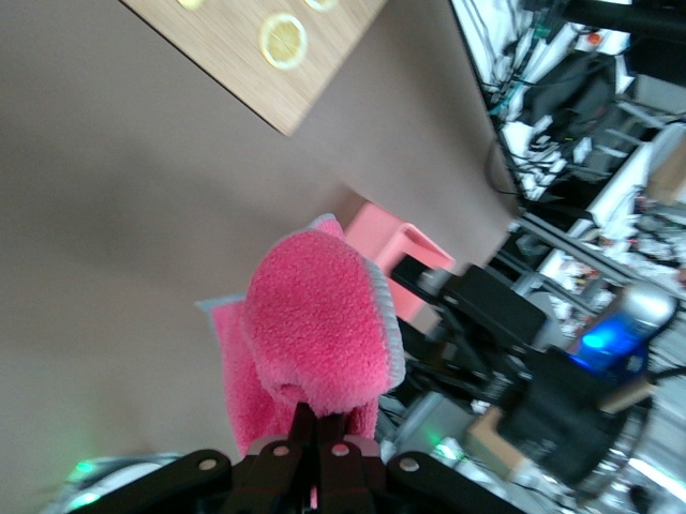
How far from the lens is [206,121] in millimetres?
491

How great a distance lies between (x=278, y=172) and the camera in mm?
597

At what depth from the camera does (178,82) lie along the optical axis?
44.8cm

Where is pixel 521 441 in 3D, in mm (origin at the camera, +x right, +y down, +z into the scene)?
(117, 120, 274)

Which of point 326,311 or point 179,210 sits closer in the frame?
point 326,311

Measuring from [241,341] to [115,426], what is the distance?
629 mm

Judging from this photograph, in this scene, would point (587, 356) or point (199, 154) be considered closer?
point (587, 356)

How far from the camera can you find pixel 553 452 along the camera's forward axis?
0.261m

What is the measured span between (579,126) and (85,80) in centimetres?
104.4

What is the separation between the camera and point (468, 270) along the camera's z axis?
11.59 inches

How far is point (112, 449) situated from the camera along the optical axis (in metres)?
0.704

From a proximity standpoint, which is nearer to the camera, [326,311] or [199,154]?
[326,311]

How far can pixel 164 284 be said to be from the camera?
0.581 m

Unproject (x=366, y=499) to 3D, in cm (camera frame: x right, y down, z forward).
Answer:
(0.4, 5.2, 9.0)

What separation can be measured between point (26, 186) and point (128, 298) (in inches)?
7.51

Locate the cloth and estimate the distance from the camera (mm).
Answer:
(317, 321), 148 mm

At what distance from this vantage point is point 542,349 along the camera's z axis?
0.908 feet

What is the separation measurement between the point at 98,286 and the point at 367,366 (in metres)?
0.497
